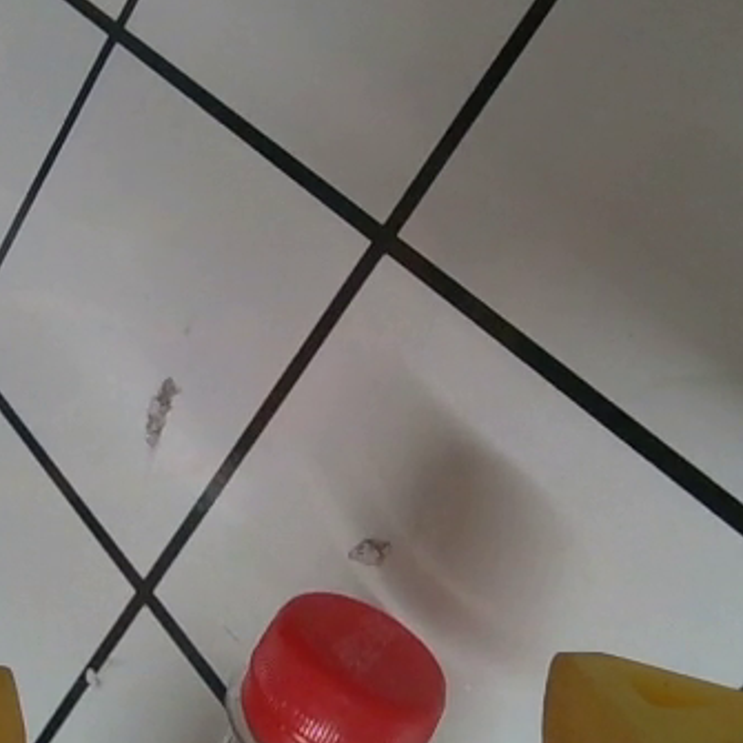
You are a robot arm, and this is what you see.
- lateral gap to the red-labelled bottle at pixel (340, 695): Right by 1 cm
